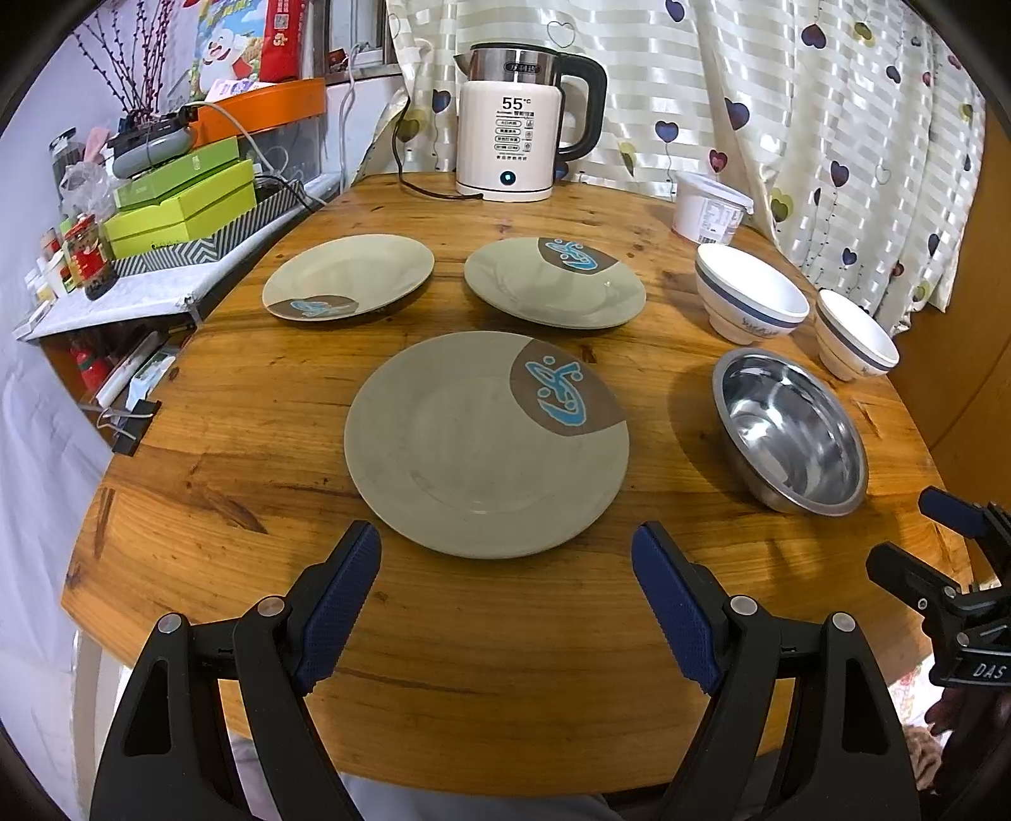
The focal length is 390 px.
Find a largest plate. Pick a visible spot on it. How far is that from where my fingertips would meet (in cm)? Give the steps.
Where the fingertips would meet: pixel (501, 524), depth: about 13.1 cm
Largest plate: pixel (486, 443), depth: about 20.5 cm
Forward = object depth - fingertip depth = 20.5 - 13.1 = 7.4 cm
Right of the fingertips: about -0.8 cm
Down from the fingertips: about -2.4 cm
Distance = sqrt(forward^2 + right^2 + down^2) = sqrt(7.4^2 + (-0.8)^2 + (-2.4)^2) = 7.8 cm
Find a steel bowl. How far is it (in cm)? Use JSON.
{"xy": [795, 446], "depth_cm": 21.5}
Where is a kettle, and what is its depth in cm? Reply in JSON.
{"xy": [510, 95], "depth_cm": 35.7}
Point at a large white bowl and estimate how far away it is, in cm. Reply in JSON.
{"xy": [749, 300], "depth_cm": 23.5}
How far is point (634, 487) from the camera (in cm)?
19.7
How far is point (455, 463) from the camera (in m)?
0.195
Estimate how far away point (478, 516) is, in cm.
17.5
